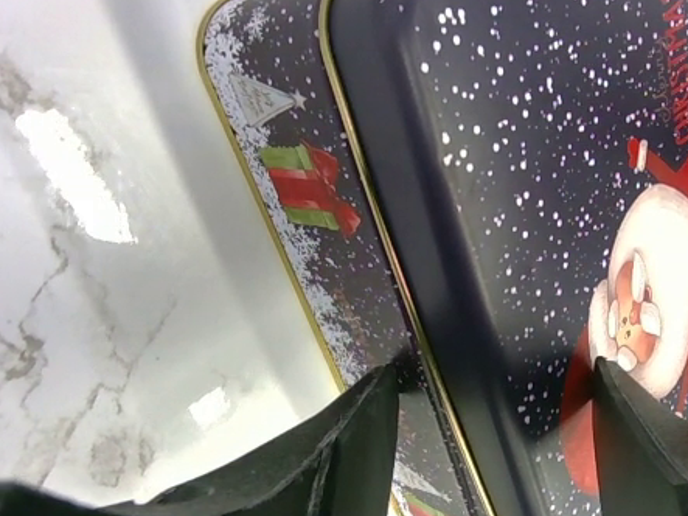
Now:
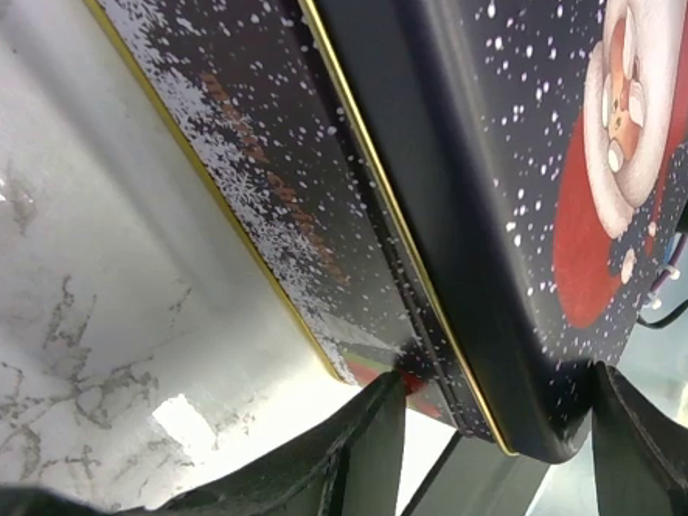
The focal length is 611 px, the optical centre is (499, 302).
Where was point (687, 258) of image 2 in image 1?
out of view
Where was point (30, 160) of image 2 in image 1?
[155, 426]
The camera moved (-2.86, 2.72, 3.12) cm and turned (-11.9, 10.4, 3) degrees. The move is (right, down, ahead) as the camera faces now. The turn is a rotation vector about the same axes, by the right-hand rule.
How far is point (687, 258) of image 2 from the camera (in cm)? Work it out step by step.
Match in image 1: out of view, so can't triangulate
Depth ≈ 56.1 cm
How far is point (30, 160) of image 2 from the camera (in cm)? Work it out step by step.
Match in image 1: (155, 426)
Lens distortion: too large to triangulate
Depth ≈ 9.2 cm
